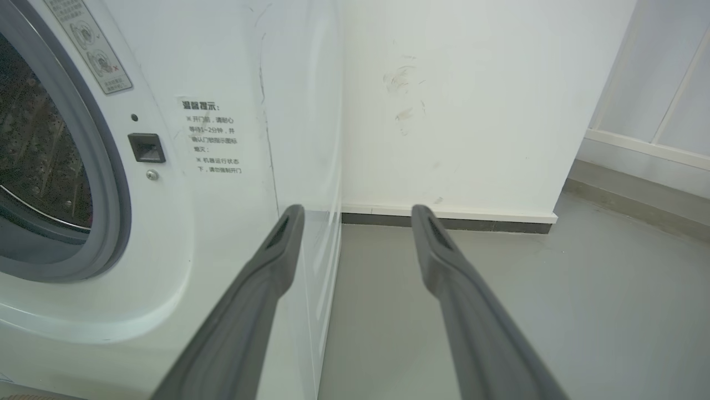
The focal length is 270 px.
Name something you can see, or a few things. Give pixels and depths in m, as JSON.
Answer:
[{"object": "white wall", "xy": [471, 111], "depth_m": 0.741}]

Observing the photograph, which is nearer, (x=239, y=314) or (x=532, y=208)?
(x=239, y=314)

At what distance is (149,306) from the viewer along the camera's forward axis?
0.298 metres

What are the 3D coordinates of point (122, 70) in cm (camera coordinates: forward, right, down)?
(17.5, -15.3, -8.4)

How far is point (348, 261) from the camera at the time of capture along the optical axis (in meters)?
0.796

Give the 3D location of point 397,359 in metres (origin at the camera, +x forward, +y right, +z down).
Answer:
(0.545, 0.088, 0.326)

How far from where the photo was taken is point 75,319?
0.328 metres

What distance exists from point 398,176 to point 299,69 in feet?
2.117

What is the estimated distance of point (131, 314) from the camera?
31.1 cm

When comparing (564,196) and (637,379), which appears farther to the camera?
(564,196)

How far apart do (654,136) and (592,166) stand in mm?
255

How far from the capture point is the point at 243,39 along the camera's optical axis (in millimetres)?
146

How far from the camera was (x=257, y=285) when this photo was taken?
76 millimetres

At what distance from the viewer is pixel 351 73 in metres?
0.720

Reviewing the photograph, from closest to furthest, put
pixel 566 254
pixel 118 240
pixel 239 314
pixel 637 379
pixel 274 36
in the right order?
pixel 239 314 → pixel 274 36 → pixel 118 240 → pixel 637 379 → pixel 566 254

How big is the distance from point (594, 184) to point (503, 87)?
2.626ft

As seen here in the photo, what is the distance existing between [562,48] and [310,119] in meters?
0.708

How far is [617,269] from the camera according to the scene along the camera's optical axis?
30.18 inches
